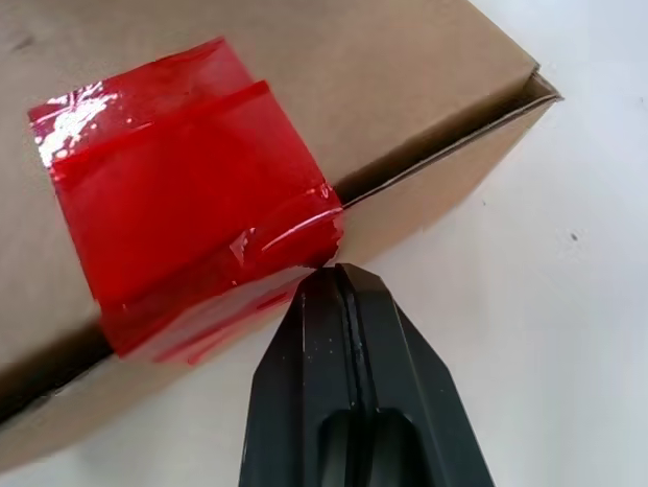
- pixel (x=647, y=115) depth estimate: 15 centimeters
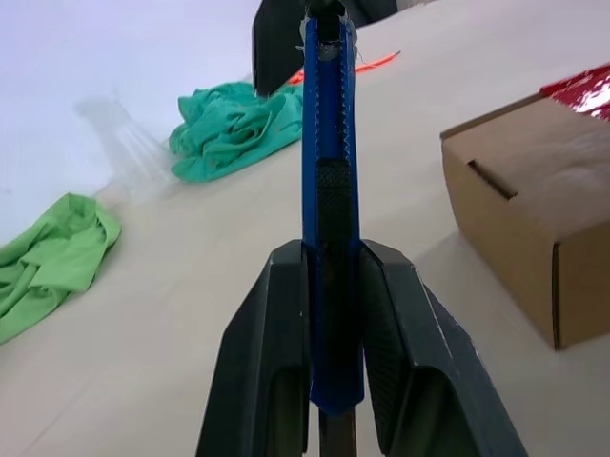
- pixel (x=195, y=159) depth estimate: 49 centimeters
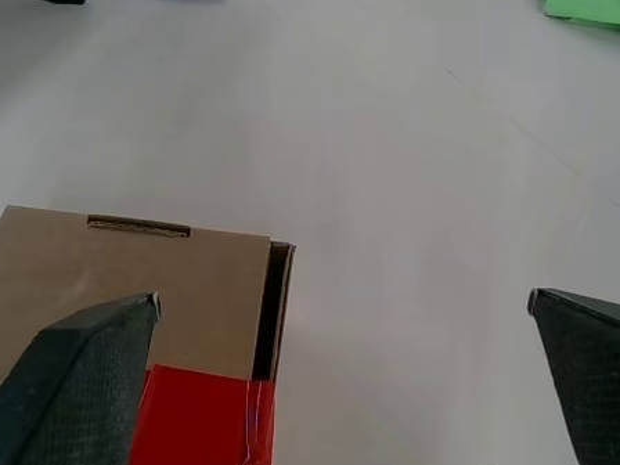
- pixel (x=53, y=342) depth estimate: 7 centimeters
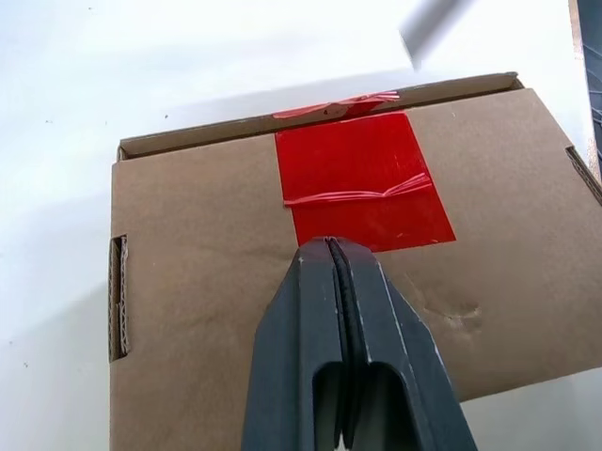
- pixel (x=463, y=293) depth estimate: 10 centimeters
